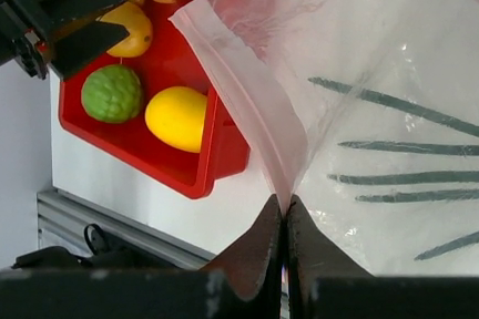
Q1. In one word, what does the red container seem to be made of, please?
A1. Plastic

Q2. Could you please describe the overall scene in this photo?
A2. A dark gripper is holding a gathered piece of translucent, pinkish-white film over a pale surface. To the left is a red container with yellow and green fruit-like items in it, and several long dark green strips show on the right. A metal rail and a black cable can be seen at the lower left.

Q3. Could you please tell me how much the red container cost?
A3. The photo can't show that.

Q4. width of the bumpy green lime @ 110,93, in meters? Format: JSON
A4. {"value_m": 0.073}

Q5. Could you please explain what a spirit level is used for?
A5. A spirit level is used to check whether a surface is perfectly horizontal or vertical.

